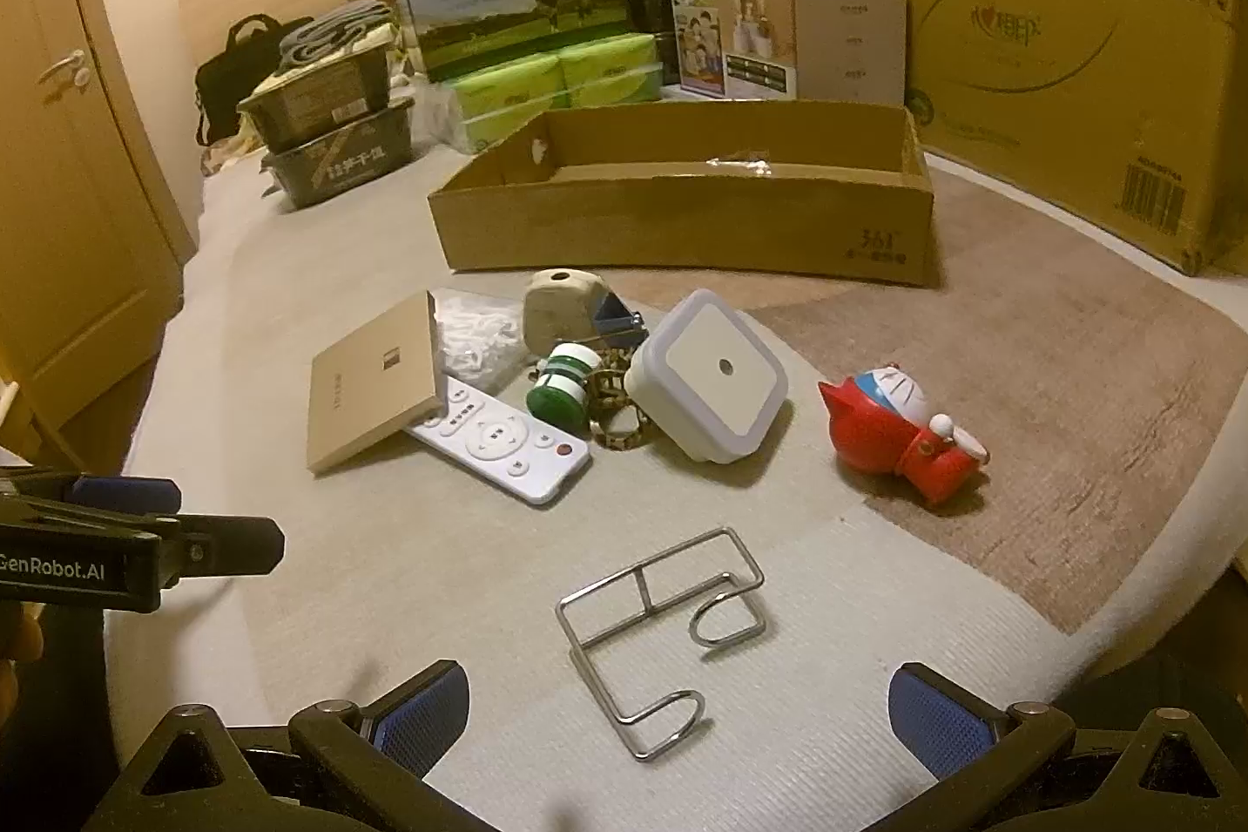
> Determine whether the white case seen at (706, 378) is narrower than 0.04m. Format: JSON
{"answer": false}
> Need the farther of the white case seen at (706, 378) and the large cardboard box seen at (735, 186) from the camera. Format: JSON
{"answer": "large cardboard box"}
